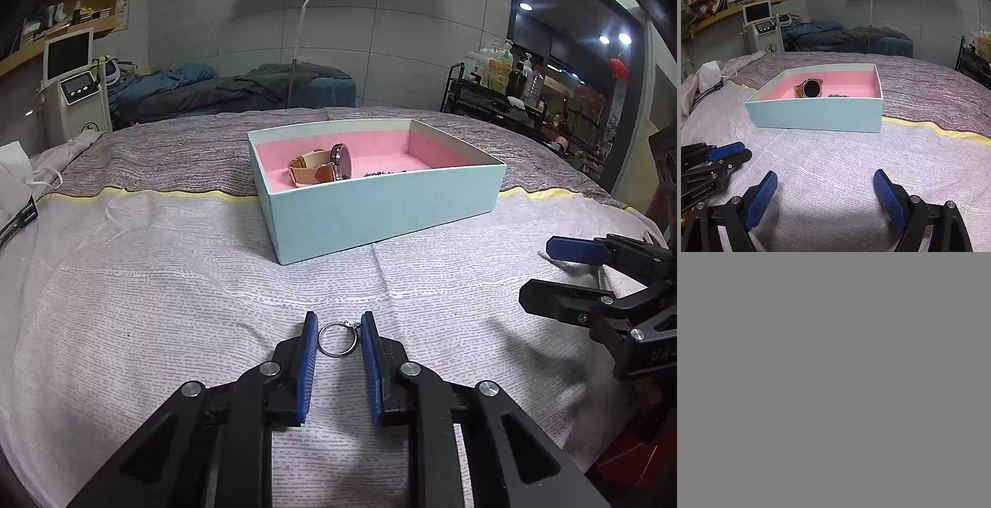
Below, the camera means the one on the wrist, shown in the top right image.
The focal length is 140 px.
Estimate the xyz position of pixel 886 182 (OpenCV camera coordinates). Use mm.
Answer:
(38, 40, 93)

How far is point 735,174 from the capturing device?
139 mm

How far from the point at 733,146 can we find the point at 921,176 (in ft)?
0.772

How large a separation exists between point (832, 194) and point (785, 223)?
5.1 centimetres

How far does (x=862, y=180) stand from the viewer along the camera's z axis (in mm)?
125

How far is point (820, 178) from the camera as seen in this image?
0.431 ft

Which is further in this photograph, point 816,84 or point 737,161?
point 816,84

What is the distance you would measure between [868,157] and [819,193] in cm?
6.2

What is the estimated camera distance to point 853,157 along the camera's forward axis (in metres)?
0.146

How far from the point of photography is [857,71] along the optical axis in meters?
0.267

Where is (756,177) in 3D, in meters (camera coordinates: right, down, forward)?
(-0.091, 0.059, 0.137)

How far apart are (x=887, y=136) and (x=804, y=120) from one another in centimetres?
10.8

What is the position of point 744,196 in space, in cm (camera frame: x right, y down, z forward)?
(-5.8, 4.5, 6.7)

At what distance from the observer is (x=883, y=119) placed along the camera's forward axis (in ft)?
0.634

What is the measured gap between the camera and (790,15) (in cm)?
187.4

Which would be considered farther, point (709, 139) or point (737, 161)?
point (709, 139)

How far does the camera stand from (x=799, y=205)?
11.0 centimetres

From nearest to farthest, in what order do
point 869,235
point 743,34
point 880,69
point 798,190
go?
point 869,235
point 798,190
point 880,69
point 743,34

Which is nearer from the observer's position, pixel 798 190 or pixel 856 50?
pixel 798 190

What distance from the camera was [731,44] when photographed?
1276mm

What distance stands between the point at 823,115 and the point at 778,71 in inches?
13.52

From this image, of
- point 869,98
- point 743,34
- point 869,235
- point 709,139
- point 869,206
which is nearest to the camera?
point 869,235

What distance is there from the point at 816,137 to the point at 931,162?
143 millimetres
